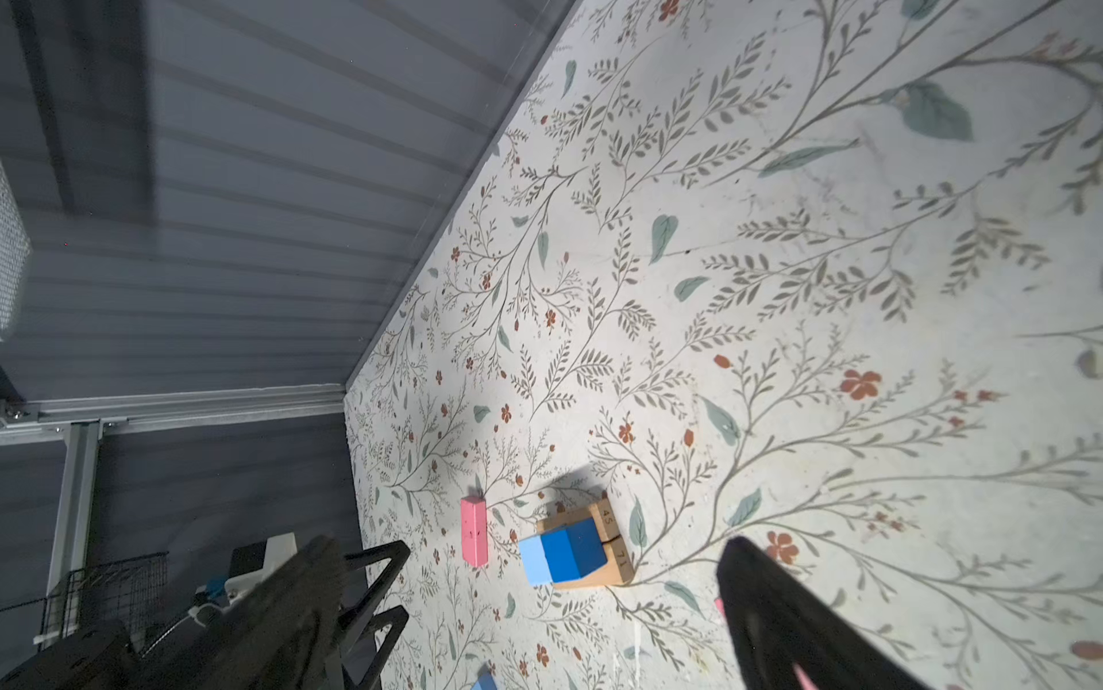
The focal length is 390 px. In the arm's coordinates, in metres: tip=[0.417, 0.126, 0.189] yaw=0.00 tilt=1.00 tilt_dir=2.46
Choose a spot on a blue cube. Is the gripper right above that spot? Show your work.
Blue cube: pixel (572, 547)
Spot straight below the gripper: (778, 457)
Error right in the picture: about -0.115 m
Error up in the picture: about -0.068 m
Picture right, in the arm's axes = (cos(yaw), sin(yaw)) = (cos(0.00), sin(0.00)) = (1.000, 0.000)
Picture up, in the arm's axes = (-sin(yaw), cos(yaw)) = (0.000, 1.000)
Move = error right * picture right + error up * picture up = -0.115 * (1.000, 0.000) + (-0.068) * (0.000, 1.000) = (-0.115, -0.068) m
Goal = tip + move = (0.417, 0.126) + (-0.115, -0.068) = (0.302, 0.058) m
Length of the move = sqrt((-0.115)^2 + (-0.068)^2) = 0.134 m
Lined up (within 0.02 m)? 0.134 >= 0.02, so no
